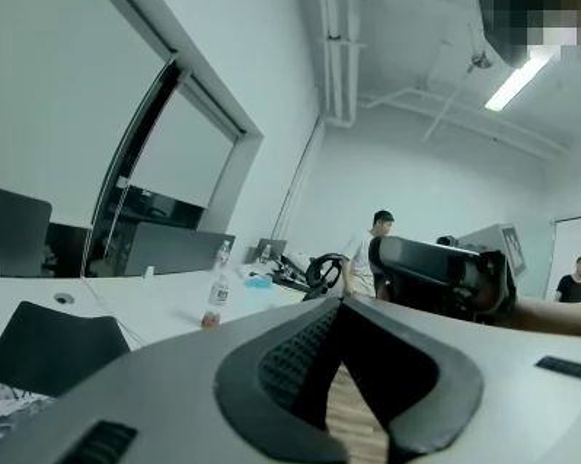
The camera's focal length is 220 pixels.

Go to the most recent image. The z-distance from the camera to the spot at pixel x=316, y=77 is 2.0 metres.
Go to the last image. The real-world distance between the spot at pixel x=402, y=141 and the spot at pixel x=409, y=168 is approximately 0.4 metres.
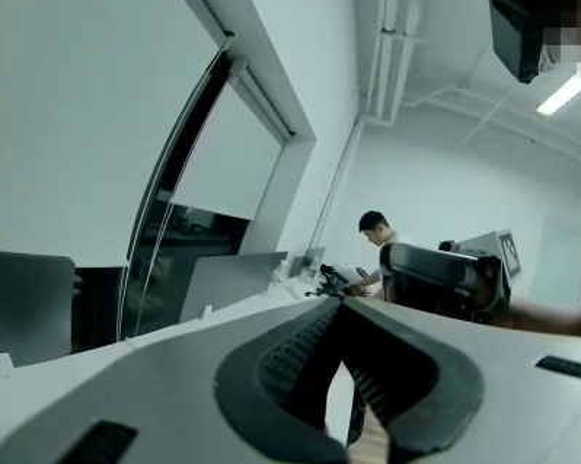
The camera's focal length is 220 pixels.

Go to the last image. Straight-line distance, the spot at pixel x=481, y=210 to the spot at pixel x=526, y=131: 1.4 metres.
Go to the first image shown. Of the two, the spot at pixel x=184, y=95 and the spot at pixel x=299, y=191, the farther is the spot at pixel x=299, y=191.
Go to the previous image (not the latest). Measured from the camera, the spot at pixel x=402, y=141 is 2.5 metres away.
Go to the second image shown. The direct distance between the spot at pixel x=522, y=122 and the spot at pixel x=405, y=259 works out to 3.6 metres.
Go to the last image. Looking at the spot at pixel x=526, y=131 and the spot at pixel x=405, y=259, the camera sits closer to the spot at pixel x=405, y=259.
